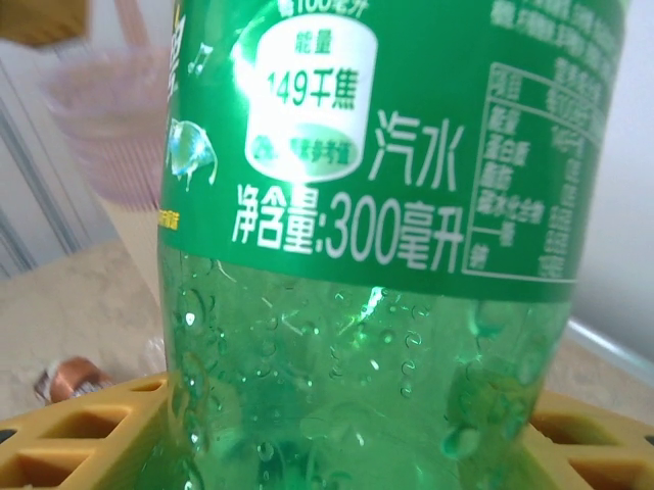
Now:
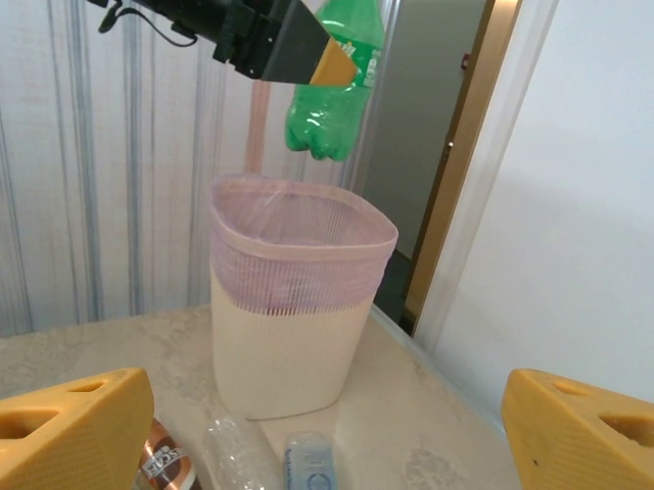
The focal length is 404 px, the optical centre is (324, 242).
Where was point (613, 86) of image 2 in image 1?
out of view
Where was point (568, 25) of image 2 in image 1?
out of view
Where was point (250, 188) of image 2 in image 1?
[114, 66]
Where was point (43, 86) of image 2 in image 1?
out of view
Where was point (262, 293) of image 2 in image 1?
[135, 185]
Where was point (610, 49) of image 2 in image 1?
out of view
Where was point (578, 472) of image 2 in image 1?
on the gripper
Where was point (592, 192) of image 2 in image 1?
out of view
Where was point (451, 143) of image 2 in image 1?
out of view
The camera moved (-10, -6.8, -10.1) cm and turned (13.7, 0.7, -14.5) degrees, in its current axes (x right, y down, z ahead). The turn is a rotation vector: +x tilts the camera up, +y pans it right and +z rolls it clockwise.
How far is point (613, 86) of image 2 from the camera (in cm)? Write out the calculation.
Match in image 1: out of view, so can't triangulate
Depth by eye ≈ 56.0 cm
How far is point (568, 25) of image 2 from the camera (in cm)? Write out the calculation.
Match in image 1: out of view, so can't triangulate
Depth by eye ≈ 60.8 cm
